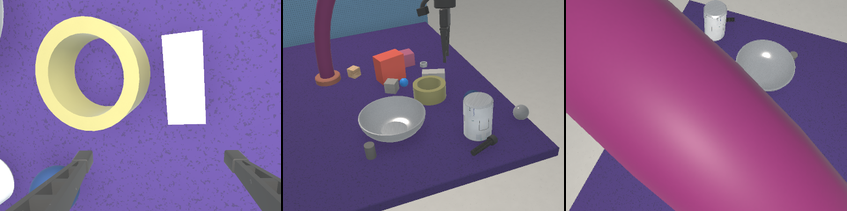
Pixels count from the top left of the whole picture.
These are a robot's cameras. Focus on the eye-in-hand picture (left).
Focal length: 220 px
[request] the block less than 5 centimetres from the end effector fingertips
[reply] Nope
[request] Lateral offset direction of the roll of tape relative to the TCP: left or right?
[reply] Left
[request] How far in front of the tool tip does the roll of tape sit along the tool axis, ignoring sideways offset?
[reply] 9.6 centimetres
